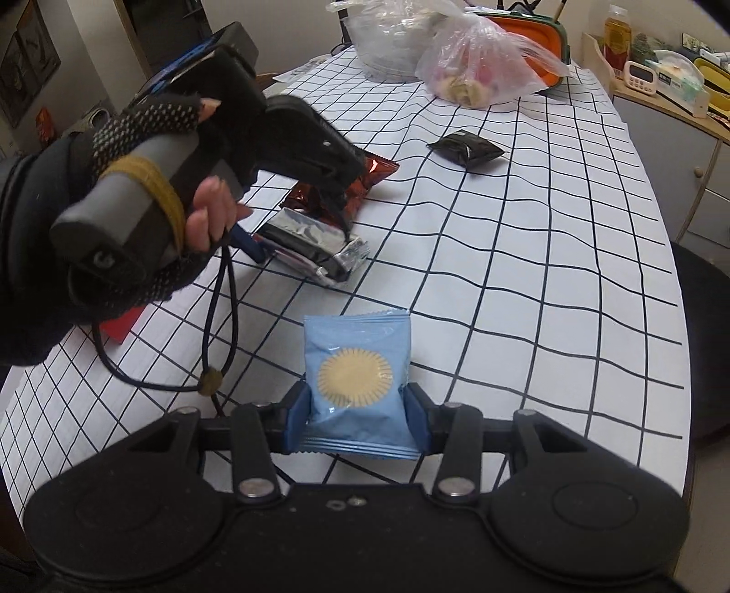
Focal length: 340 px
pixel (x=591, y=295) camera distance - 0.217 m
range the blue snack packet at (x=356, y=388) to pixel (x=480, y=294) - 0.145 m
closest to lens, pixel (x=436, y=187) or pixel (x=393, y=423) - pixel (x=393, y=423)
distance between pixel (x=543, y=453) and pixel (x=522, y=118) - 0.489 m
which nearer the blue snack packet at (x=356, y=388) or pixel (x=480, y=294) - the blue snack packet at (x=356, y=388)
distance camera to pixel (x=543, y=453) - 0.065 m
